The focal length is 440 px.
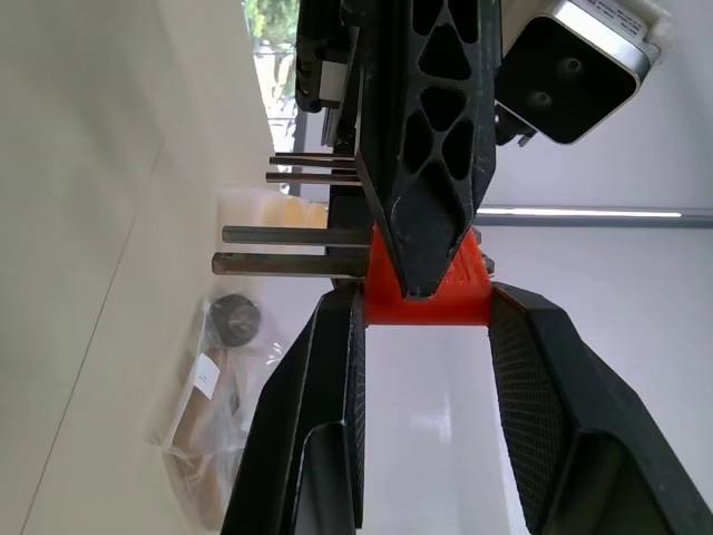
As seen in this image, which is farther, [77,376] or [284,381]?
[77,376]

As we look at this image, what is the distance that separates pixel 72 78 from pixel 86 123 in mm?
28

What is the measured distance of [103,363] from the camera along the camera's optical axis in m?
0.306

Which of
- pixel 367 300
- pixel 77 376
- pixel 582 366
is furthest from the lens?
pixel 77 376

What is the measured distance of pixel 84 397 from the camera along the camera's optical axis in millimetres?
282

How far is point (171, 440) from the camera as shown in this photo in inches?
14.85

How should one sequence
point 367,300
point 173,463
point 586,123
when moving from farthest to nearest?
point 173,463 > point 586,123 > point 367,300

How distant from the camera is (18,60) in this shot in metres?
0.232

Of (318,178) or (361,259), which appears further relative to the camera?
(318,178)

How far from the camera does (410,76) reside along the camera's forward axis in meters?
0.076

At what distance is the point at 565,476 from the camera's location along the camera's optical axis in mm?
61

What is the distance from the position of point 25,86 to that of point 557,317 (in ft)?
0.946

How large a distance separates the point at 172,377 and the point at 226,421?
0.083 m

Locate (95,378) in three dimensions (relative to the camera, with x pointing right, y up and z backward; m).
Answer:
(-0.173, -0.075, -0.295)

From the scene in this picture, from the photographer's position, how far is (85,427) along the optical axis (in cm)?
28.1

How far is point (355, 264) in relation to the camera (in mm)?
109

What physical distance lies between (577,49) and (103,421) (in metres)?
0.339

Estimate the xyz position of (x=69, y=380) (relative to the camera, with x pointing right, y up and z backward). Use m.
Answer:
(-0.173, -0.070, -0.268)

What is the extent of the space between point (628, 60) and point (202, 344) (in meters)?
0.417

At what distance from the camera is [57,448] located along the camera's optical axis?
255 millimetres

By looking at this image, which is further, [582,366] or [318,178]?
[318,178]

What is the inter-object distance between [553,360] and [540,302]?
1.5 centimetres

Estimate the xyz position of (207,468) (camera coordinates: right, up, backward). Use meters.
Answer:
(-0.139, -0.197, -0.426)
